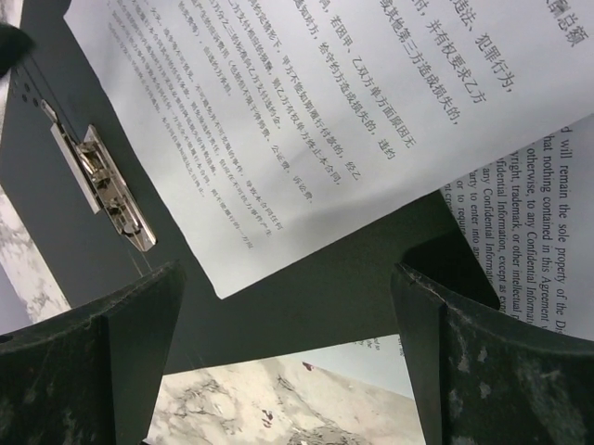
Quick check: fingertips to the paper at <283, 122>, along the approach axis, how far?
Ignoring sideways offset, the paper at <283, 122> is ahead of the fingertips along the gripper's pointing direction by 2.3 in.
